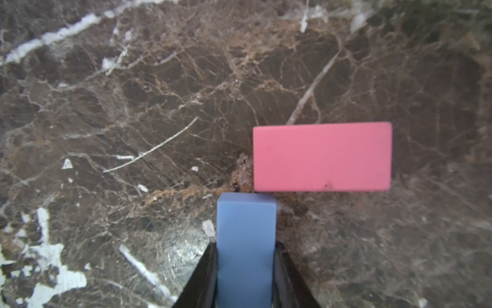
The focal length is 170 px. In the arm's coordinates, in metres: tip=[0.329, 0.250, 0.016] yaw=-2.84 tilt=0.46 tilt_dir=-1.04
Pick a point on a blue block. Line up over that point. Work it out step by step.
Blue block: pixel (246, 221)
Where the gripper would land: (245, 252)
Offset right in the image: about 0.002 m
Offset up in the image: about 0.021 m
Image right, in the arm's axes = (cos(yaw), sin(yaw)) = (cos(-2.84), sin(-2.84)) = (-0.955, -0.297)
Image up, in the arm's axes = (-sin(yaw), cos(yaw)) = (0.297, -0.955)
Move = offset right * image right + offset up * image up = 0.002 * (-0.955, -0.297) + 0.021 * (0.297, -0.955) = (0.004, -0.021) m
New position = tip + move = (0.329, 0.250) + (0.004, -0.021) = (0.333, 0.229) m
Length of the move = sqrt(0.004^2 + (-0.021)^2) = 0.021 m
Already lined up (within 0.02 m)? 0.021 >= 0.02, so no
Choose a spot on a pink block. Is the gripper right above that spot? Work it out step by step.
Pink block: pixel (322, 157)
Where the gripper would land: (245, 252)
Offset right in the image: about 0.037 m
Offset up in the image: about 0.050 m
Image right, in the arm's axes = (cos(yaw), sin(yaw)) = (cos(-2.84), sin(-2.84)) = (-0.955, -0.297)
Image up, in the arm's axes = (-sin(yaw), cos(yaw)) = (0.297, -0.955)
Move = offset right * image right + offset up * image up = 0.037 * (-0.955, -0.297) + 0.050 * (0.297, -0.955) = (-0.020, -0.059) m
New position = tip + move = (0.329, 0.250) + (-0.020, -0.059) = (0.309, 0.191) m
Length of the move = sqrt((-0.020)^2 + (-0.059)^2) = 0.062 m
Lined up (within 0.02 m)? 0.062 >= 0.02, so no
